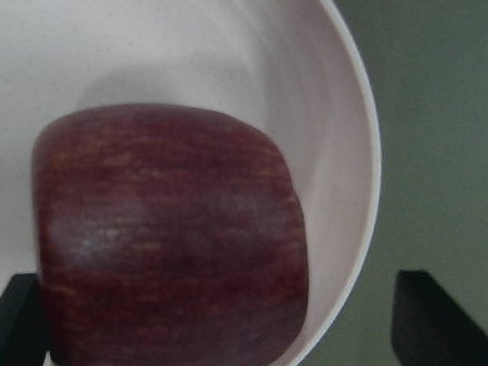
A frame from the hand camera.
L/R of the dark red apple w.r.t. gripper: Left.
the dark red apple depth (from camera): 5 inches.
